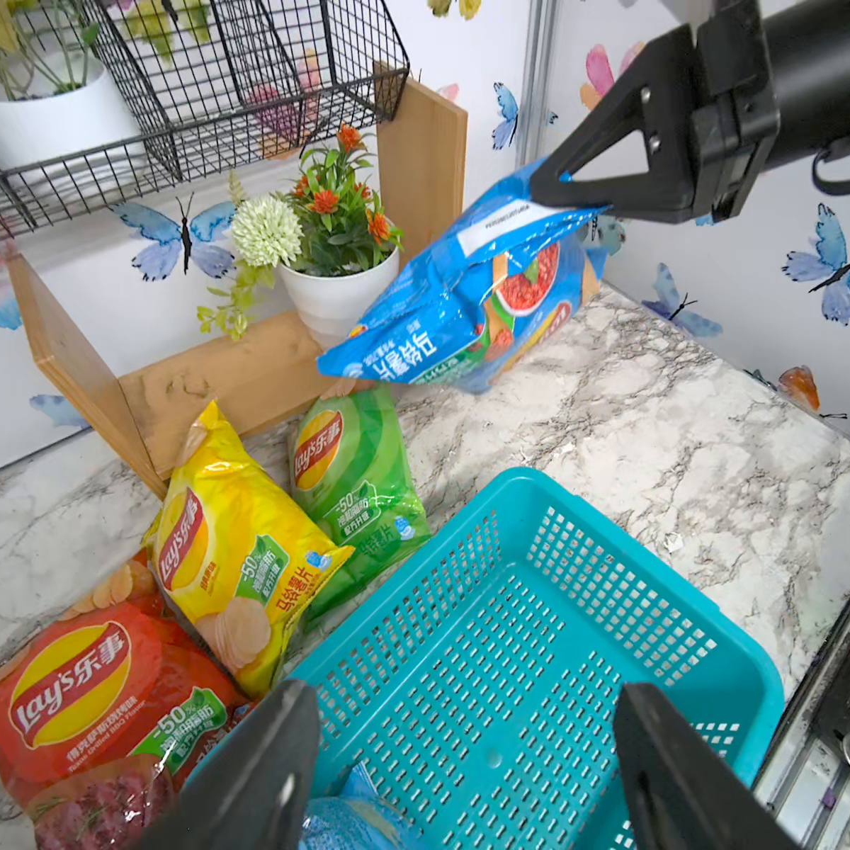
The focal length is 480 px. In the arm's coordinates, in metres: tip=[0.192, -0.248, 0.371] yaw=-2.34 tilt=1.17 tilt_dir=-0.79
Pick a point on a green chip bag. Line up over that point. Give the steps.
Green chip bag: at (352, 488)
Spot straight below the gripper: (444, 822)
Offset right in the image ≈ -0.086 m
Offset up in the image ≈ 0.210 m
Image right, in the arm's axes = (cos(yaw), sin(yaw)) = (cos(-2.34), sin(-2.34)) = (-0.696, -0.718)
Image up, in the arm's axes = (-sin(yaw), cos(yaw)) = (0.718, -0.696)
Move = offset right × image right + offset up × image up = -0.086 × (-0.696, -0.718) + 0.210 × (0.718, -0.696) = (0.211, -0.084) m
Target = tip + move = (0.192, -0.248) + (0.211, -0.084) = (0.403, -0.332) m
Distance to move = √(0.211² + (-0.084)²) = 0.227 m
Lined up already (within 0.02 m)? 0.227 ≥ 0.02, so no
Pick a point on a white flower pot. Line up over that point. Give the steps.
White flower pot: at (333, 302)
Spot straight below the gripper: (444, 822)
Offset right in the image ≈ -0.121 m
Offset up in the image ≈ 0.371 m
Image right, in the arm's axes = (cos(yaw), sin(yaw)) = (cos(-2.34), sin(-2.34)) = (-0.696, -0.718)
Image up, in the arm's axes = (-sin(yaw), cos(yaw)) = (0.718, -0.696)
Move = offset right × image right + offset up × image up = -0.121 × (-0.696, -0.718) + 0.371 × (0.718, -0.696) = (0.351, -0.171) m
Target = tip + move = (0.192, -0.248) + (0.351, -0.171) = (0.543, -0.419) m
Distance to move = √(0.351² + (-0.171)²) = 0.390 m
Lined up already (within 0.02 m)? 0.390 ≥ 0.02, so no
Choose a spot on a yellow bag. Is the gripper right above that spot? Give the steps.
Yellow bag: at (243, 559)
Spot straight below the gripper: (444, 822)
Offset right in the image ≈ -0.162 m
Offset up in the image ≈ 0.148 m
Image right, in the arm's axes = (cos(yaw), sin(yaw)) = (cos(-2.34), sin(-2.34)) = (-0.696, -0.718)
Image up, in the arm's axes = (-sin(yaw), cos(yaw)) = (0.718, -0.696)
Move = offset right × image right + offset up × image up = -0.162 × (-0.696, -0.718) + 0.148 × (0.718, -0.696) = (0.219, 0.013) m
Target = tip + move = (0.192, -0.248) + (0.219, 0.013) = (0.411, -0.235) m
Distance to move = √(0.219² + 0.013²) = 0.219 m
Lined up (within 0.02 m)? 0.219 ≥ 0.02, so no
